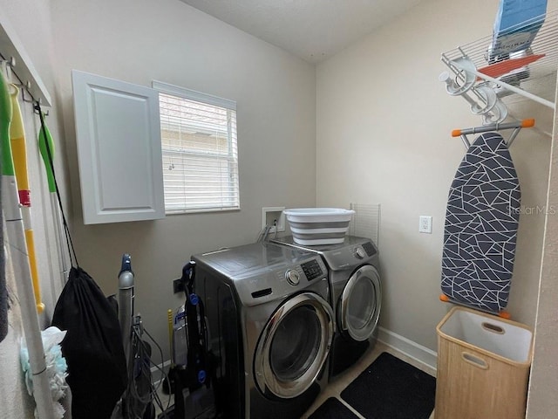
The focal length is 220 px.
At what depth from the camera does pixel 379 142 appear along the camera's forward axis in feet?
6.37

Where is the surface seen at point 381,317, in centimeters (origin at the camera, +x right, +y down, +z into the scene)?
(93, 98, 202)

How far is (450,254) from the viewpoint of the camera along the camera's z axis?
57.1 inches

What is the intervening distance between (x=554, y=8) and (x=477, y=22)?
0.34 meters

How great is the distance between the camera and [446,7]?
150 cm

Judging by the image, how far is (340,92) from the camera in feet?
7.24

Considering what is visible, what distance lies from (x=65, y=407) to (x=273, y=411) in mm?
967

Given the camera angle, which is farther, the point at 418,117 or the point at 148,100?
the point at 418,117

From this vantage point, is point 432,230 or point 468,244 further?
point 432,230

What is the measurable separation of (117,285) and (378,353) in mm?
2064

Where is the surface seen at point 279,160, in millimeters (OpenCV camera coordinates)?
(4, -482, 2174)

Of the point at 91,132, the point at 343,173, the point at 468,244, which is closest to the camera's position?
the point at 91,132

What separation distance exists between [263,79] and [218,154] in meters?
0.84

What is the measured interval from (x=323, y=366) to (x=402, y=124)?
73.0 inches

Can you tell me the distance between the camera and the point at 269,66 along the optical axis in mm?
2059

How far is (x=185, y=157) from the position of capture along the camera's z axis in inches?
65.7

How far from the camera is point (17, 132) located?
0.47 meters

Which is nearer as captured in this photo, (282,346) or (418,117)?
(282,346)

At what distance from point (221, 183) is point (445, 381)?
1.92 meters

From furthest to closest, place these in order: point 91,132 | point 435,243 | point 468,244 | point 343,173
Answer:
point 343,173
point 435,243
point 468,244
point 91,132

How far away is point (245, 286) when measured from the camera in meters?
1.09

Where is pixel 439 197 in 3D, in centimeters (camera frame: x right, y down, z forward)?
(118, -9, 162)

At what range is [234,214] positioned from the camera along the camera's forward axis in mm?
1908
